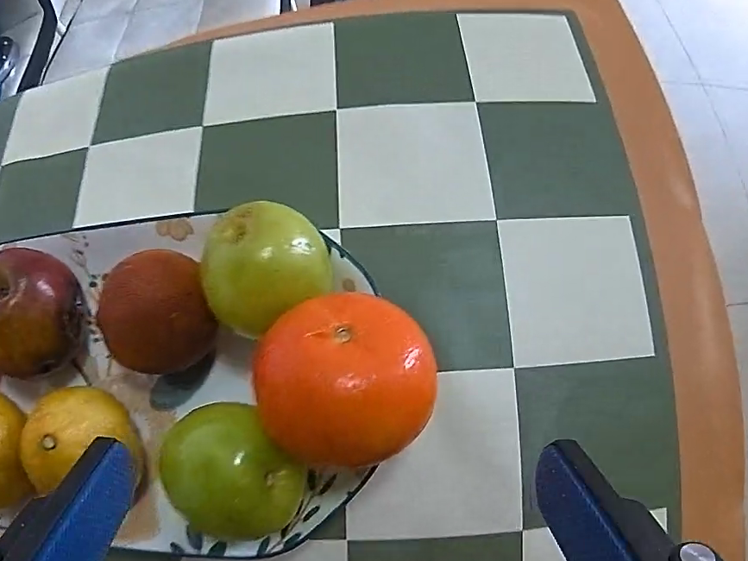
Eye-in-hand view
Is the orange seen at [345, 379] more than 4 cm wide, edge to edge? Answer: yes
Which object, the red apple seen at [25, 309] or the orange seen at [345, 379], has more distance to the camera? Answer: That would be the red apple.
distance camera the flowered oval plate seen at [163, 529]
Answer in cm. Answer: 21.4 cm or so.
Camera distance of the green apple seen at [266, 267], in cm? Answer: Roughly 19.8 cm.
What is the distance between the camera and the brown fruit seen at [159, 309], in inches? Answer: 8.2 in, roughly.
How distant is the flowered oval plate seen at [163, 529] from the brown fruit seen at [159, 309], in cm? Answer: 9.9 cm or so.
